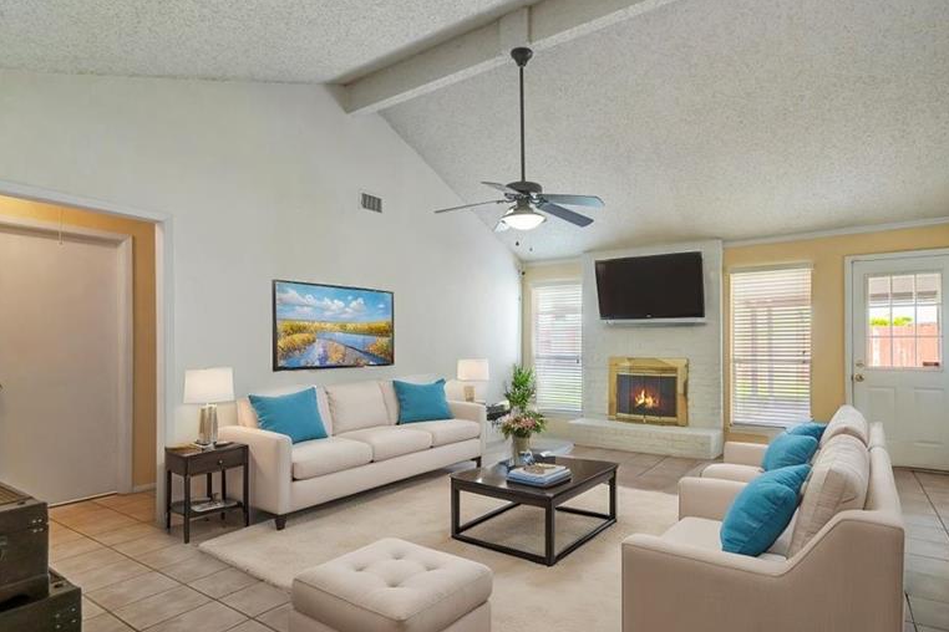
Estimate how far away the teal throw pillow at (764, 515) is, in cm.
208.6
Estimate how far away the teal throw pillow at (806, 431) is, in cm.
325.6
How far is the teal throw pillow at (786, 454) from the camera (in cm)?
284.4
